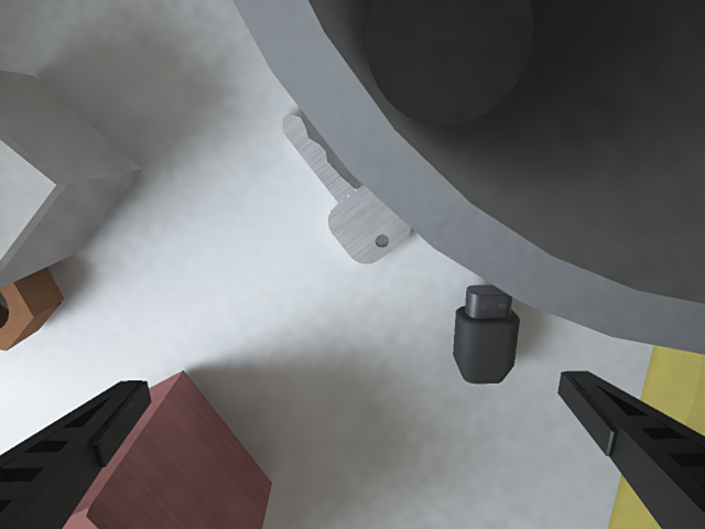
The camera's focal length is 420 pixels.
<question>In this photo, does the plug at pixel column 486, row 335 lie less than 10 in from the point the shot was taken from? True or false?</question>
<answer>true</answer>
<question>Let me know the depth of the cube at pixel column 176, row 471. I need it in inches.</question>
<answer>roughly 4.5 in</answer>
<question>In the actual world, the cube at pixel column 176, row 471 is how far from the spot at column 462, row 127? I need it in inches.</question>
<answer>roughly 4.7 in</answer>
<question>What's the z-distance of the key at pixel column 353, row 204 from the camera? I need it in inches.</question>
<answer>roughly 4.7 in</answer>
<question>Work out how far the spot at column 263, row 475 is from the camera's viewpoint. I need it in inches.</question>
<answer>roughly 5.9 in</answer>
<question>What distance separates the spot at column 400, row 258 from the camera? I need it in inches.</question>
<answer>roughly 5.0 in</answer>
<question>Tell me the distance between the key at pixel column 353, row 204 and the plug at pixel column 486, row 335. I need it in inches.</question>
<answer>roughly 2.1 in</answer>
